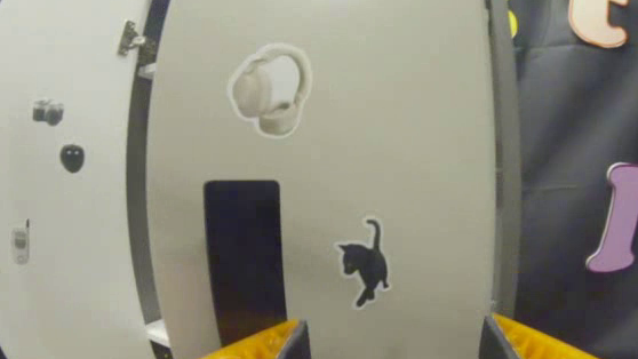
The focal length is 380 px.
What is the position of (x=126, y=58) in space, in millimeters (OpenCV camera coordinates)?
(-301, -202, 473)

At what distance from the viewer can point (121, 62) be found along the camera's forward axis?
467 mm

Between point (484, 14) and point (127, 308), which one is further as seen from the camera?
point (127, 308)

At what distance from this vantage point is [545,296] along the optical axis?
0.686 metres

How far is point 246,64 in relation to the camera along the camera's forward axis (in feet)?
0.646

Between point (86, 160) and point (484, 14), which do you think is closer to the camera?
point (484, 14)

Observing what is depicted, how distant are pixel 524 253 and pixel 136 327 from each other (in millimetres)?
789

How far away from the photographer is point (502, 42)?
26.5 cm

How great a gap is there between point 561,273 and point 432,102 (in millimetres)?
698

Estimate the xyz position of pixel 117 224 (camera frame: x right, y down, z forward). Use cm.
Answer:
(-29.8, 7.2, 47.3)

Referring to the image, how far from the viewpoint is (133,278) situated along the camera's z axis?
1.608 ft

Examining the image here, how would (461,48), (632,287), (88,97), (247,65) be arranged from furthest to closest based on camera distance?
(632,287)
(88,97)
(461,48)
(247,65)

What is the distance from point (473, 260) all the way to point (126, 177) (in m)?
0.476

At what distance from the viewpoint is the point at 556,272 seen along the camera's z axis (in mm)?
678

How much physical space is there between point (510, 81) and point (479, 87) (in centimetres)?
3.1

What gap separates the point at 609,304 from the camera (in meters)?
0.609

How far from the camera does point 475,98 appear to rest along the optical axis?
0.263 meters
